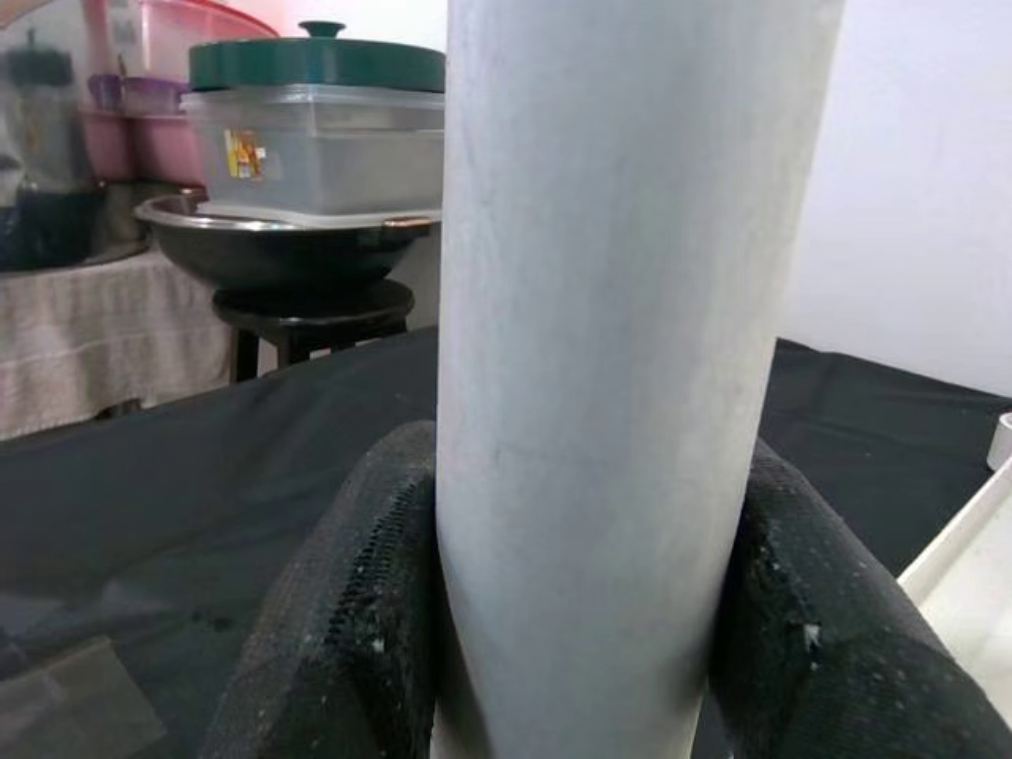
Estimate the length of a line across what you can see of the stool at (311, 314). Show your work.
True span ~ 22.2 cm
Endpoints: (234, 334), (409, 291)
Span in pixels = sqrt((409 - 234)**2 + (334 - 291)**2) = 180 px
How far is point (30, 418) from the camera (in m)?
0.752
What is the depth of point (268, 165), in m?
0.701
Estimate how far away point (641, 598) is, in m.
0.061
